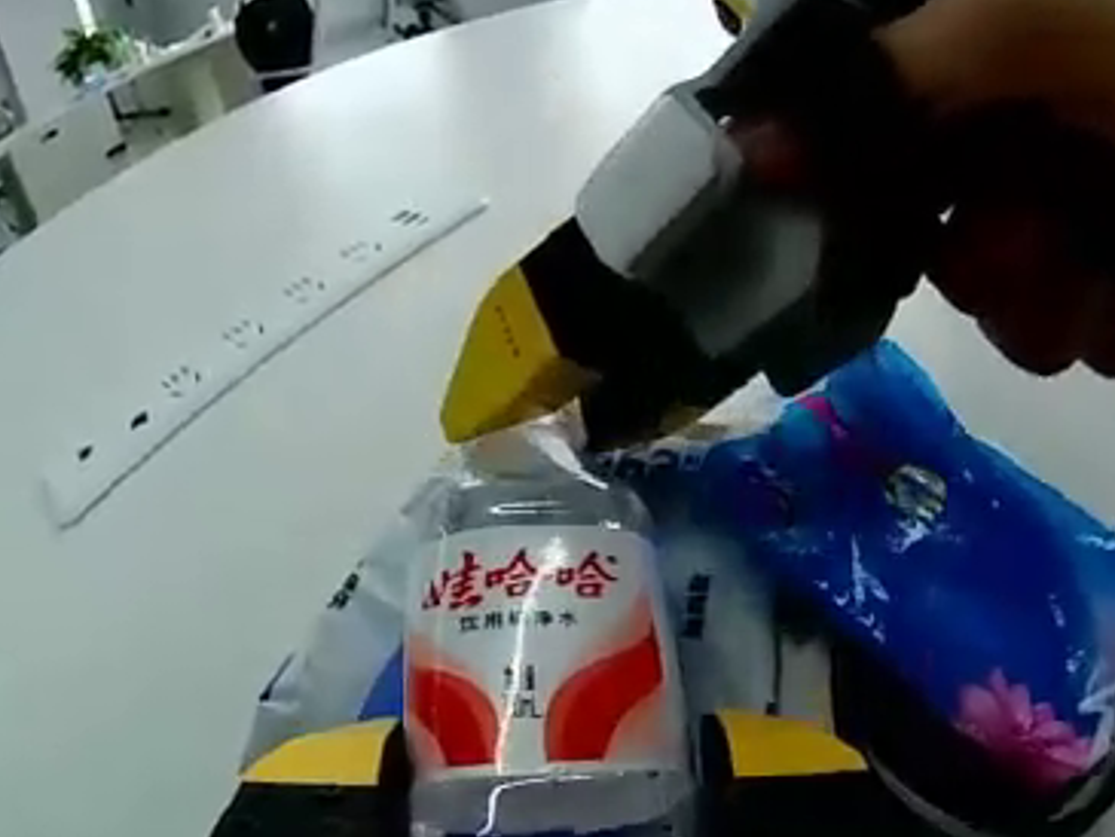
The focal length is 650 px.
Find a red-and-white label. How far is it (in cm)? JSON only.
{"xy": [542, 655], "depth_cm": 9.5}
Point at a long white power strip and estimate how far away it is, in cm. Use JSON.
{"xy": [120, 441], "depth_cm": 26.4}
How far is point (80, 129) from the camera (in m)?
2.013
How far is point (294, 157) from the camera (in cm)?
50.6
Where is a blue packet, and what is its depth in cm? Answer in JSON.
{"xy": [1021, 615], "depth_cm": 11.7}
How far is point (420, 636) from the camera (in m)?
0.105
